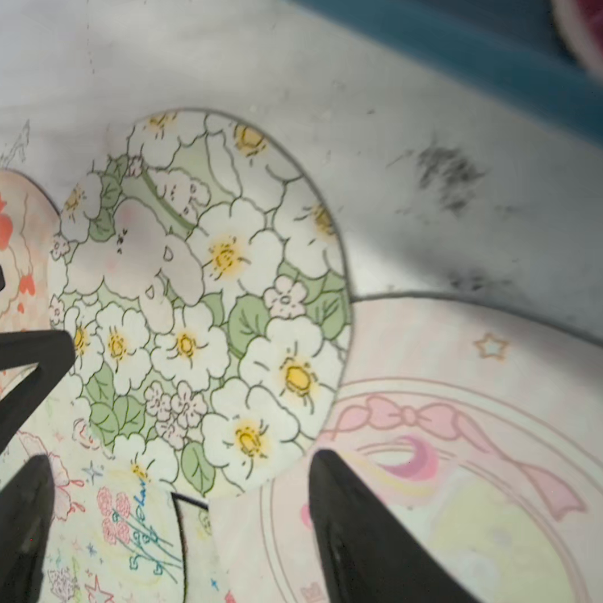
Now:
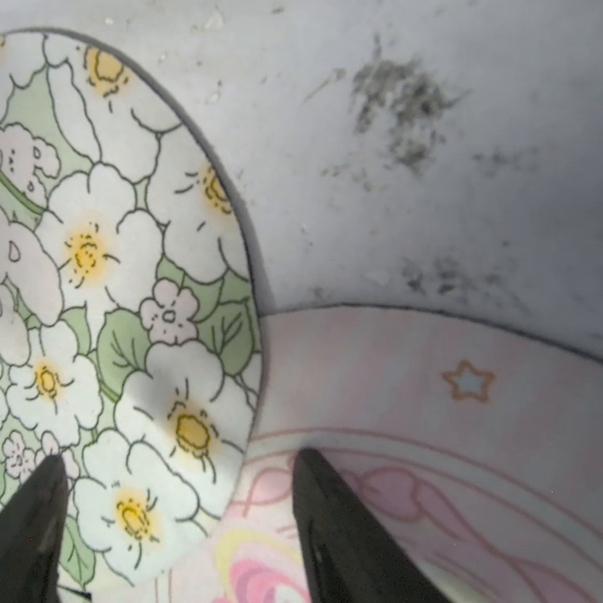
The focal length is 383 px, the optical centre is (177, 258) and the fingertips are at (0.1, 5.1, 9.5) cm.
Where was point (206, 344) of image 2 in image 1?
[312, 318]
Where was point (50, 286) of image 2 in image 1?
[194, 278]
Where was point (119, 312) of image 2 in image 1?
[247, 297]
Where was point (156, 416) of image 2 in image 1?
[271, 367]
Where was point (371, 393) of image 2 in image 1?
[425, 354]
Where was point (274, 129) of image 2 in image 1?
[364, 183]
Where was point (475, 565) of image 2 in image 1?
[495, 468]
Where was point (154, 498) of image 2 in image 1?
[265, 426]
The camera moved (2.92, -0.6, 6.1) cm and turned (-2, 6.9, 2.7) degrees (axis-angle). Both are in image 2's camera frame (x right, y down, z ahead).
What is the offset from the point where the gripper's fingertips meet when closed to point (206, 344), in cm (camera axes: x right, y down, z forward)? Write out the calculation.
Match in image 1: (312, 318)
Lens distortion: small
With the camera's turn undone = (312, 318) rotated by (2, -6.9, -2.7) degrees = (264, 297)
Parallax in x = 264 - 206 = 58 px
Pixels from centre = 264 - 177 = 87 px
Depth = (focal length · move right - pixels from centre · move ahead) / parallax = (383 · 2.92 - 87 · 6.1) / 58 = (1118.36 - 530.7) / 58 = 587.66 / 58 = 10.1 cm
Right of the camera ≈ 0.8 cm
Down from the camera ≈ 2.1 cm
From the fingertips = (right, down, depth) - fingertips = (0.8, 2.1, 10.1) - (0.1, 5.1, 9.5) = (0.7, -3.0, 0.6) cm
Between the fingers? no
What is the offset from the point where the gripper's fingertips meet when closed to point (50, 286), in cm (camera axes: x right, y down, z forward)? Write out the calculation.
Match in image 1: (194, 278)
Lens distortion: small
With the camera's turn undone = (194, 278) rotated by (2, -6.9, -2.7) degrees = (148, 265)
Parallax in x = 148 - 50 = 98 px
Pixels from centre = 148 - 177 = -29 px
Depth = (focal length · move right - pixels from centre · move ahead) / parallax = (383 · 2.92 - (-29) · 6.1) / 98 = (1118.36 - (-176.9)) / 98 = 1295.26 / 98 = 13.2 cm
Right of the camera = (x - centre x) · depth / focal length = (50 - 177) · 13.2 / 383 = -4.4 cm
Down from the camera = (y - centre y) · depth / focal length = (286 - 258) · 13.2 / 383 = 1.0 cm
From the fingertips = (right, down, depth) - fingertips = (-4.4, 1.0, 13.2) - (0.1, 5.1, 9.5) = (-4.5, -4.1, 3.7) cm
Between the fingers? no
